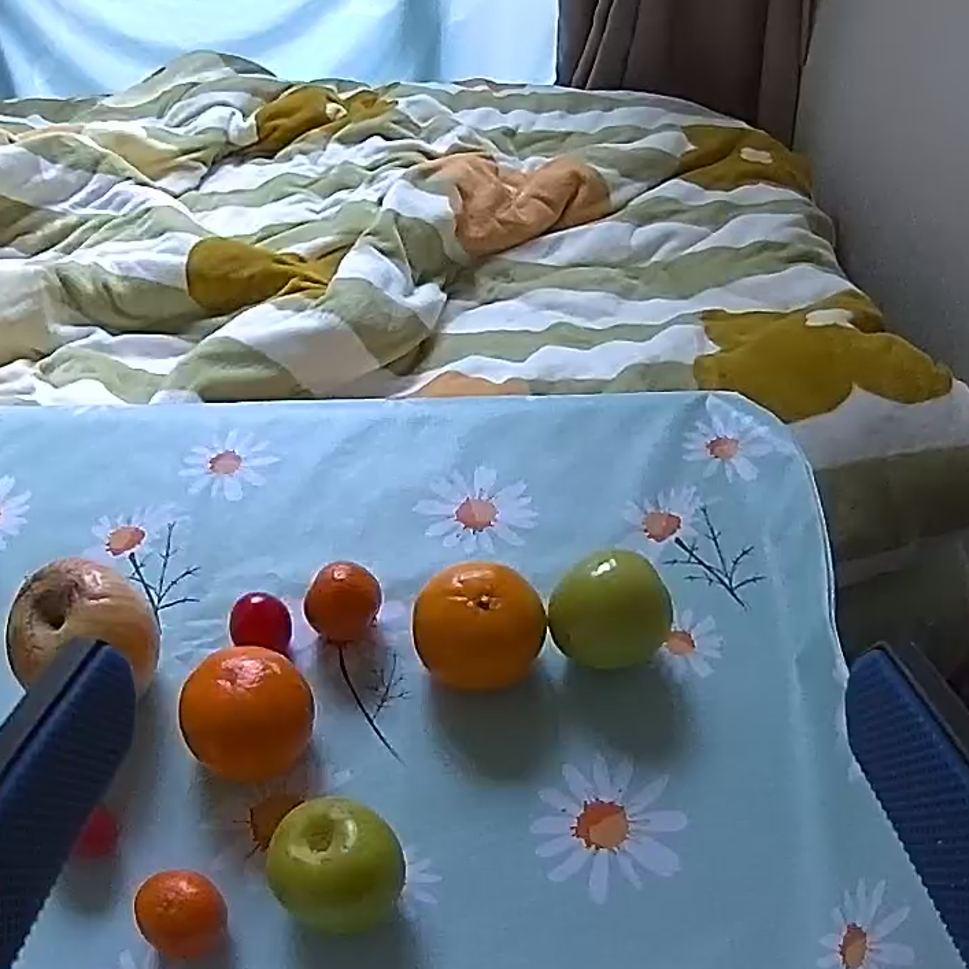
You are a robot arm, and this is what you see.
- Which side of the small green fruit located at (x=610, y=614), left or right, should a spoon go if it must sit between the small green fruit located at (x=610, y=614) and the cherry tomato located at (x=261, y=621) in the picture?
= left
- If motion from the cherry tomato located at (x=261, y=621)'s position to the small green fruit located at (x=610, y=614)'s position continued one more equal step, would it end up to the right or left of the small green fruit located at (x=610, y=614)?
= right
